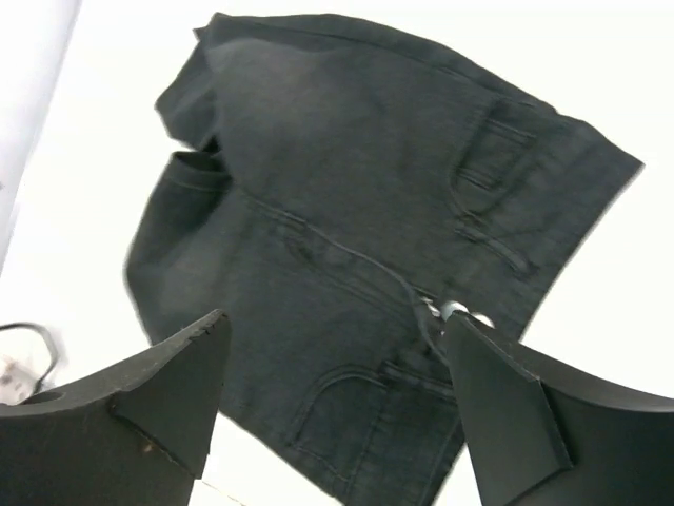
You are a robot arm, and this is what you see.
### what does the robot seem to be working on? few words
Handling or folding clothing

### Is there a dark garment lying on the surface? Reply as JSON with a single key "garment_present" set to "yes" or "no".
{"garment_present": "yes"}

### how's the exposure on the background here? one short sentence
The background is very bright and looks washed out to nearly white.

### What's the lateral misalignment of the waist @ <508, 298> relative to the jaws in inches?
My estimate is 4.6 inches to the right.

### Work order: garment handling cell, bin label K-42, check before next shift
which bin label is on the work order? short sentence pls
The bin label is K-42.

